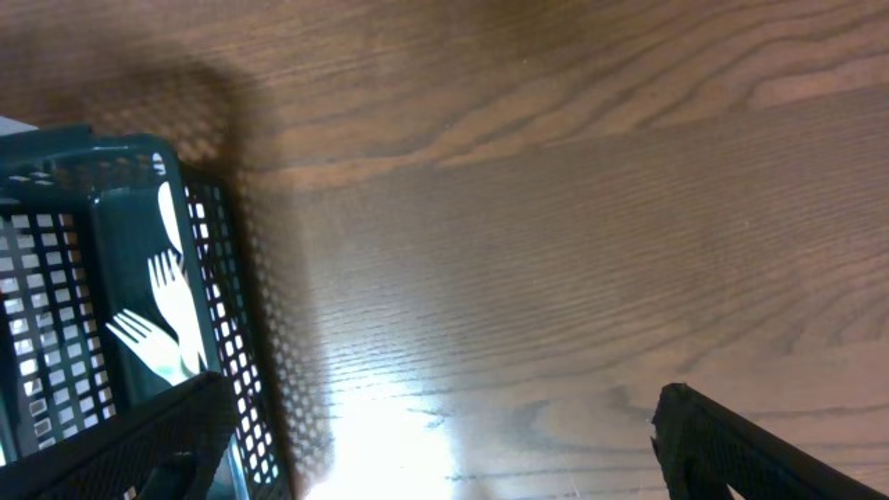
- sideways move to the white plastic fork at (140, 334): Left by 21.0 cm
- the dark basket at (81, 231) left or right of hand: Left
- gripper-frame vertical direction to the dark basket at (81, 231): Down
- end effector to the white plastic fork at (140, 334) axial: 18.6 cm
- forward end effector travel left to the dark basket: 21.1 cm
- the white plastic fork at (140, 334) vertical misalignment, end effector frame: Down by 11.3 cm
